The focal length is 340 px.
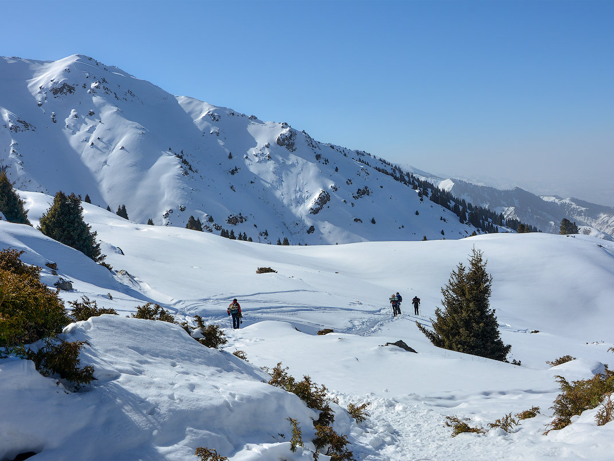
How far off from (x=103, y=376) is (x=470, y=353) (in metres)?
15.7

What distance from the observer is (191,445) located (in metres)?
4.29

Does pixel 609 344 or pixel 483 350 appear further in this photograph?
pixel 609 344

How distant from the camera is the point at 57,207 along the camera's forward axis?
92.3 feet

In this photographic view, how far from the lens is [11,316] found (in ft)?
14.2

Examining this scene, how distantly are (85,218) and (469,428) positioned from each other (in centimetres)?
6100

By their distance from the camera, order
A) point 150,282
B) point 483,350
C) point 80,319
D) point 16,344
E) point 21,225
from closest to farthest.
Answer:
point 16,344
point 80,319
point 483,350
point 21,225
point 150,282

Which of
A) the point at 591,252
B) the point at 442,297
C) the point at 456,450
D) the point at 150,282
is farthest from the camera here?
the point at 591,252

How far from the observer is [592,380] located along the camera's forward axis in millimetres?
6473

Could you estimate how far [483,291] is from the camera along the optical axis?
16.1 metres

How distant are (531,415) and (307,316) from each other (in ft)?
52.6

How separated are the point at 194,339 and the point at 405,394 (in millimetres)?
5631

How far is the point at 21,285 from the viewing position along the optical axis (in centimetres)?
459

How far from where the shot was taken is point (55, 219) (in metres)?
28.0

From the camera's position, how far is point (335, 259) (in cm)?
5086

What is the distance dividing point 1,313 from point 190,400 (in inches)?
99.8

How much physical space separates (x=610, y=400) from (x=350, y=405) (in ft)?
15.0

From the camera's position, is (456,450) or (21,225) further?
(21,225)

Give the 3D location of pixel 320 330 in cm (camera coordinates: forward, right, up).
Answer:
(1924, 79, -569)

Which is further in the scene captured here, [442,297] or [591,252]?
[591,252]

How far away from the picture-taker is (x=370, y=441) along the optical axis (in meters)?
6.23

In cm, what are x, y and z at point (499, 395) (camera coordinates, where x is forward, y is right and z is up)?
(894, 520, -446)

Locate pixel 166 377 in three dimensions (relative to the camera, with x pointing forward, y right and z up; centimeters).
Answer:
(540, -218, -229)
